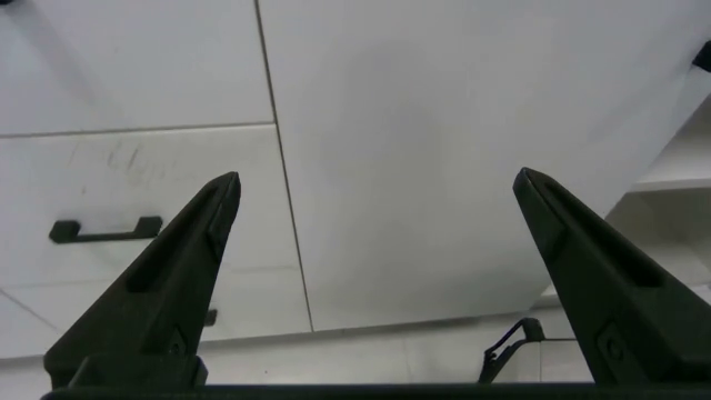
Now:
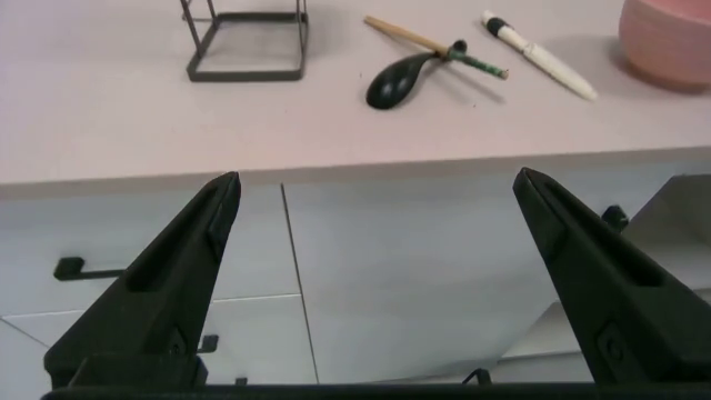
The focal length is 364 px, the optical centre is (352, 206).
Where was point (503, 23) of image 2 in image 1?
out of view
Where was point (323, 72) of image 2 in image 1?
out of view
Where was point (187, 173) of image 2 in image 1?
out of view
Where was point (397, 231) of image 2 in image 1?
out of view
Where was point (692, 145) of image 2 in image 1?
out of view
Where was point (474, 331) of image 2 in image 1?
[519, 223]
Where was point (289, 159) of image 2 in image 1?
out of view
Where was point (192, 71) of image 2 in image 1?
out of view
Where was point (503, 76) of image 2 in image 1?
out of view
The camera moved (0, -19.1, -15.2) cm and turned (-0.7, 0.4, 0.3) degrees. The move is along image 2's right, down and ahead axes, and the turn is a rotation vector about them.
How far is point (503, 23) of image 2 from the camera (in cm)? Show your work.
In image 1: out of view, so can't triangulate
Depth by eye ≈ 44.4 cm
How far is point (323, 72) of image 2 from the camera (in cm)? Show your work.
In image 1: out of view, so can't triangulate
Depth by eye ≈ 37.6 cm
